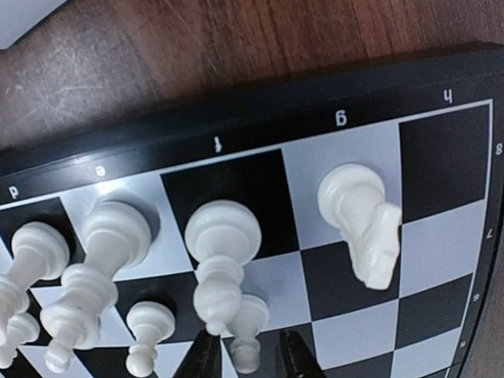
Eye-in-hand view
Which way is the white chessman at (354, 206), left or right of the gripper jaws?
right
